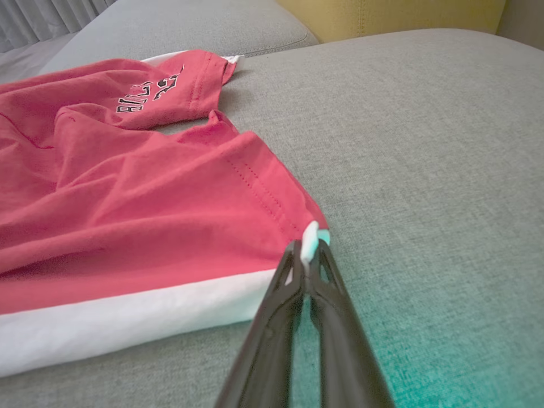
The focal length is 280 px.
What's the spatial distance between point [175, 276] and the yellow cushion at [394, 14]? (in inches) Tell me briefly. Straight-line distance, point [175, 276] to the yellow cushion at [394, 14]: 20.3 in.
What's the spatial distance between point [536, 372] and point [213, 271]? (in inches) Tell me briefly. Straight-line distance, point [536, 372] to point [213, 271]: 4.7 in.
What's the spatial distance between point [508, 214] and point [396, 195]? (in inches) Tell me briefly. Straight-line distance, point [508, 214] to point [396, 195]: 2.0 in.
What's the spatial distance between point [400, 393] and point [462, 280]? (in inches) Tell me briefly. Straight-line distance, point [400, 393] to point [462, 280]: 1.9 in.
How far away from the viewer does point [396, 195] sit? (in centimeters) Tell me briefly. The range from the camera to point [396, 195] is 13.4 cm.
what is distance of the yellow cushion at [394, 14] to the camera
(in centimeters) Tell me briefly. Measured from the camera, the yellow cushion at [394, 14] is 44.1 cm away.
